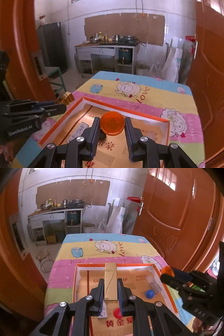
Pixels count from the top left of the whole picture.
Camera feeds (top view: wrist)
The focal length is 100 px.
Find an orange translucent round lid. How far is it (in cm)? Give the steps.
Pixel: (112, 123)
Edges: (112, 110), (112, 136)
Size in pixels = 136 - 110 = 26 px
Real size ≈ 3.2 cm
Distance = focal length · real size / size in pixels = 100 · 3.2 / 26 = 12.3 cm
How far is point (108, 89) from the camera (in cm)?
43.8
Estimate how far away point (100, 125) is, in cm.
11.3
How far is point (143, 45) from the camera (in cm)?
177.0
